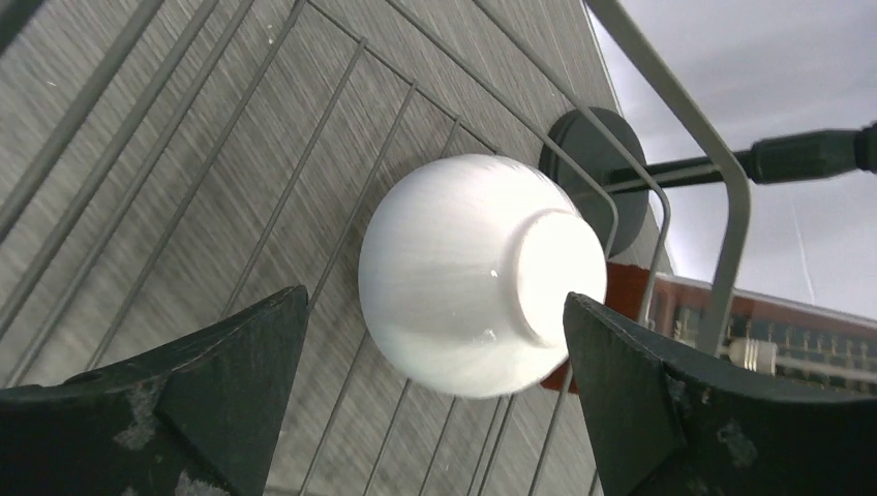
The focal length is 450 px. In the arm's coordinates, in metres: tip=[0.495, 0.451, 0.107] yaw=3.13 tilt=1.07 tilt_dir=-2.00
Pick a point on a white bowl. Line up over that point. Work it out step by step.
White bowl: at (482, 248)
Spot straight below the gripper: (376, 294)
Error right in the picture: about 0.027 m
Error up in the picture: about 0.018 m
Picture right, in the arm's axes = (cos(yaw), sin(yaw)) = (cos(3.13), sin(3.13)) = (-1.000, 0.012)
Picture up, in the arm's axes = (-sin(yaw), cos(yaw)) = (-0.012, -1.000)
Move = error right * picture right + error up * picture up = 0.027 * (-1.000, 0.012) + 0.018 * (-0.012, -1.000) = (-0.027, -0.018) m
Goal = tip + move = (0.495, 0.451) + (-0.027, -0.018) = (0.468, 0.433) m
Distance to move = sqrt((-0.027)^2 + (-0.018)^2) = 0.032 m
Lined up to begin with (within 0.02 m)? 0.032 >= 0.02, so no
